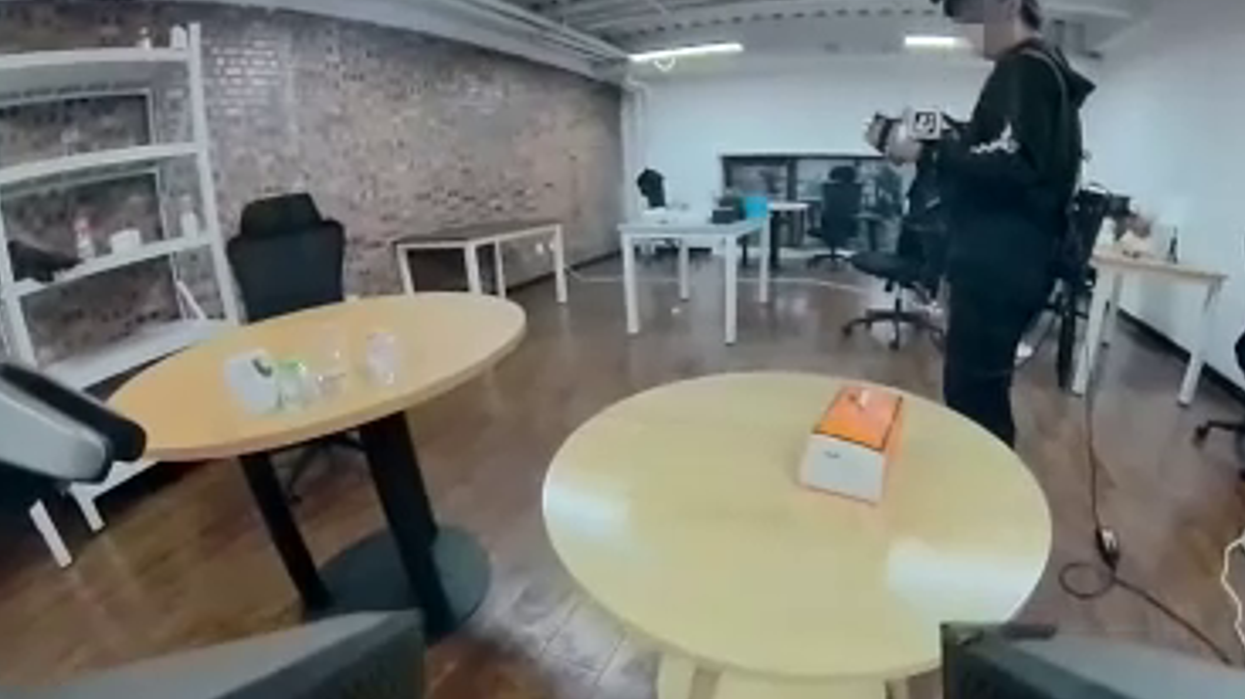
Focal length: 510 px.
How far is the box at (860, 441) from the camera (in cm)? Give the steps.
Actual size ≈ 8.4 cm
Endpoints: (816, 429), (894, 451)
Size in the image = sqrt((894 - 816)^2 + (451 - 429)^2) = 81 px
Depth = focal length * actual size / size in the image = 510 * 8.4 / 81 = 52.9 cm
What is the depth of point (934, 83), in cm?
467.5
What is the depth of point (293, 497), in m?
1.705
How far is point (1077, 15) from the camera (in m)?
3.631
